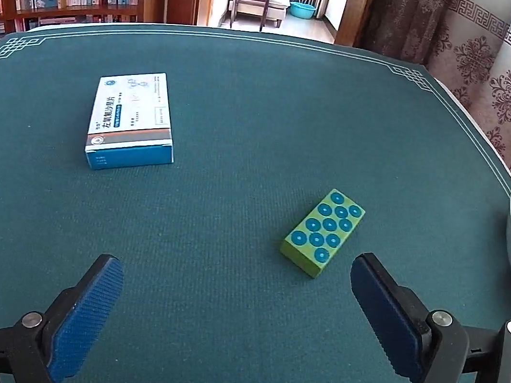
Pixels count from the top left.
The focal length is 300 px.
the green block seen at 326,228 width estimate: 2.8 centimeters
